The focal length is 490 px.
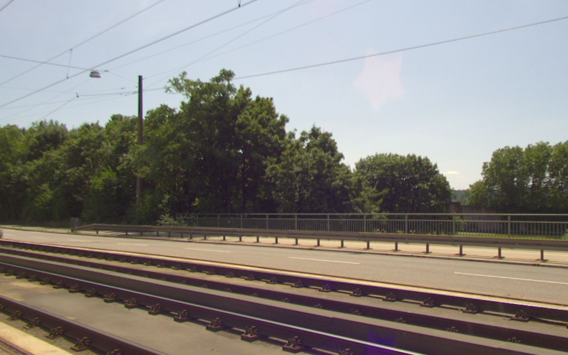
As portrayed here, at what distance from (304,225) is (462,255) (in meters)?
14.7

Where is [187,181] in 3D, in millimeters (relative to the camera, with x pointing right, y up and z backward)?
(-8204, -388, -43365)

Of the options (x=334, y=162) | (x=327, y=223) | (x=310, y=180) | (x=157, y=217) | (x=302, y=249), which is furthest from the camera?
(x=157, y=217)

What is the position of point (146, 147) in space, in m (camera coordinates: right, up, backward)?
(-9.65, 2.00, -36.09)

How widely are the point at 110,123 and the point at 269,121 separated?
34546 millimetres

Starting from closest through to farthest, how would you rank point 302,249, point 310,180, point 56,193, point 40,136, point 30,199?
point 302,249
point 310,180
point 56,193
point 30,199
point 40,136

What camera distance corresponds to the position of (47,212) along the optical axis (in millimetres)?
55445

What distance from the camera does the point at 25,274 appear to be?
11177mm

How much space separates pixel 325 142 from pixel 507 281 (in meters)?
26.2

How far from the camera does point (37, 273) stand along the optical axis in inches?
496

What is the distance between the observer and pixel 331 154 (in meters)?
36.4

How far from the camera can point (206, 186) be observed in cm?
3633

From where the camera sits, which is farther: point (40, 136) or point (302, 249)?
point (40, 136)

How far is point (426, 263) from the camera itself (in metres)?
15.7

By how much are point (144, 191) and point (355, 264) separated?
35839 mm

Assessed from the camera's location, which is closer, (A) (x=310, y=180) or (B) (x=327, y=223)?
(B) (x=327, y=223)

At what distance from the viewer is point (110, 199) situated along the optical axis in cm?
4347

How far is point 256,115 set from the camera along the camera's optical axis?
35.5 meters

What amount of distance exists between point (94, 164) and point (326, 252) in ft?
119

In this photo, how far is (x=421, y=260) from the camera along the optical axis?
54.4 ft

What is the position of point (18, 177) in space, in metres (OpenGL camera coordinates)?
(-35.95, -0.03, -70.44)

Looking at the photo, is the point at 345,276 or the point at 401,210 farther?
the point at 401,210

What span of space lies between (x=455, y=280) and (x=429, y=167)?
64.4 m
